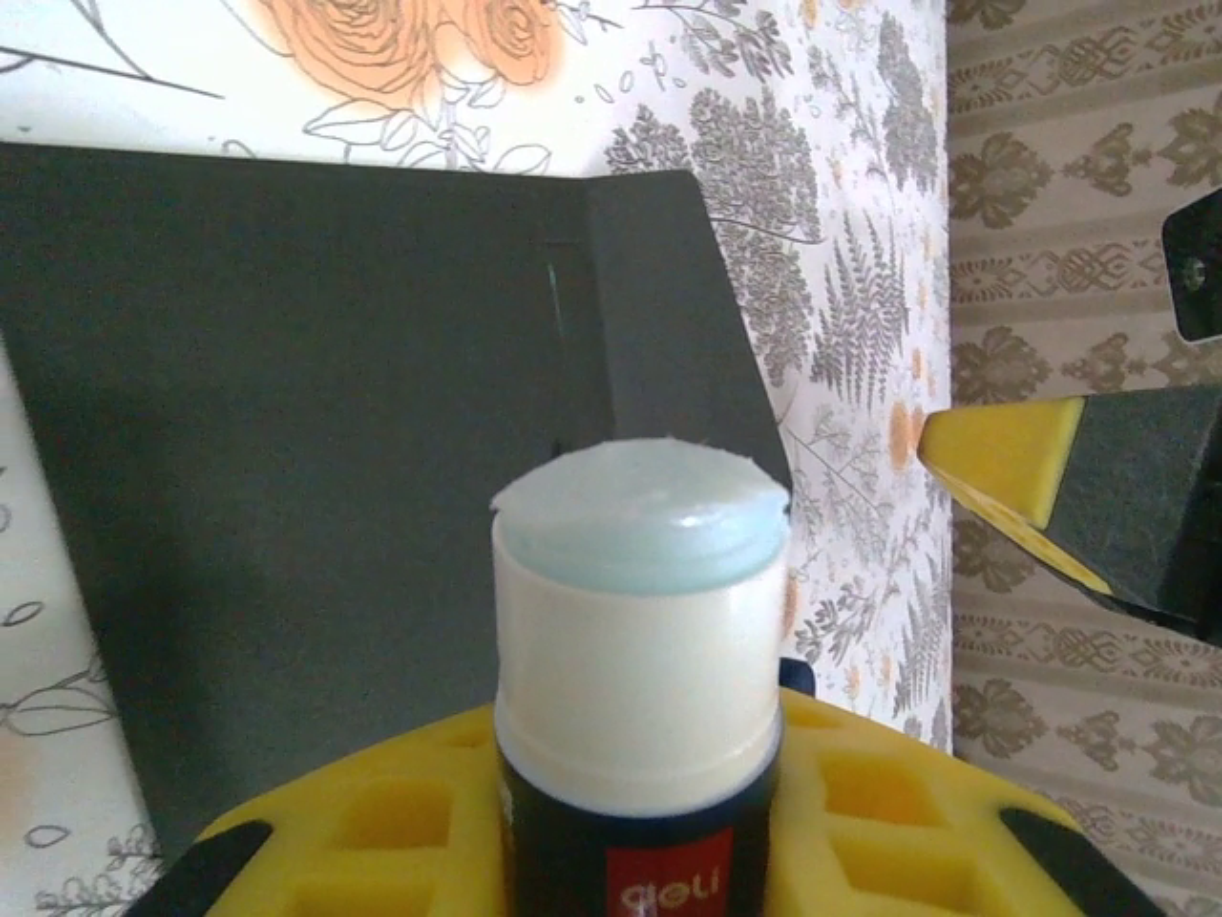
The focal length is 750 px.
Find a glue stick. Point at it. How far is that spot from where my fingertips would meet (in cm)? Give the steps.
Where the fingertips would meet: pixel (631, 732), depth ≈ 9.4 cm
Glue stick: pixel (638, 549), depth ≈ 5.4 cm
Ahead = object depth − fingertip depth = 5.4 − 9.4 = -4.0 cm
Right of the fingertips ≈ 0.0 cm
Down from the fingertips ≈ -2.8 cm
Straight-line distance = √(ahead² + right² + down²) = √((-4.0)² + 0.0² + (-2.8)²) = 4.9 cm
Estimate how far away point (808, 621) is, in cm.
31.6
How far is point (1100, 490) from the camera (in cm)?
18.5
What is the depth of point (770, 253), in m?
0.276
